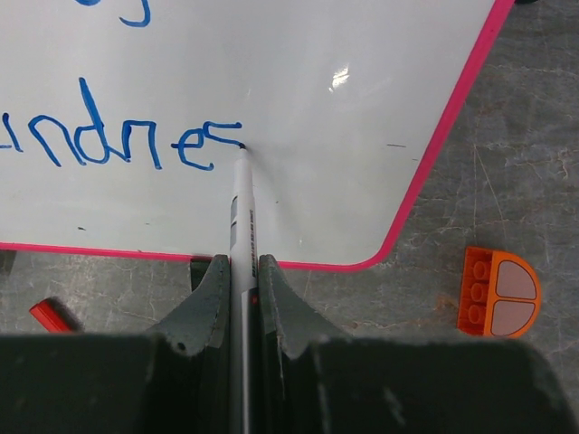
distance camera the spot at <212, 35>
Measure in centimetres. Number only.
14.7

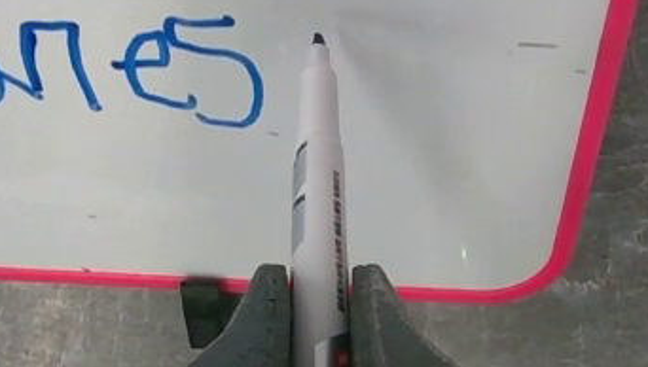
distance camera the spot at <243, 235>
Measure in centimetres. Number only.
25.8

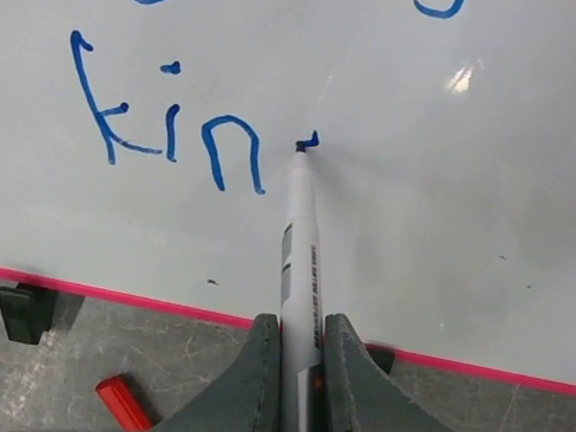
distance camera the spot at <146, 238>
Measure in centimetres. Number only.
23.0

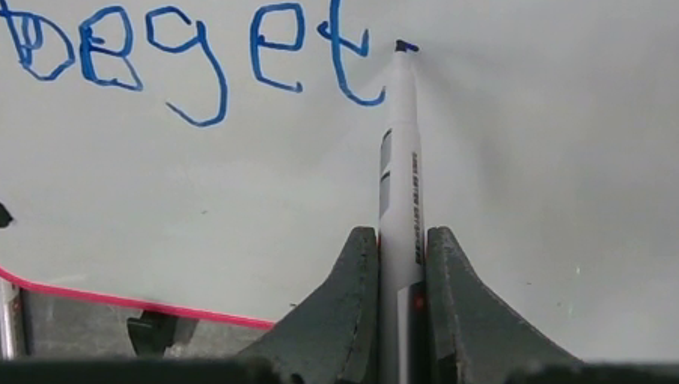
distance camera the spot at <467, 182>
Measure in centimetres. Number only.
22.4

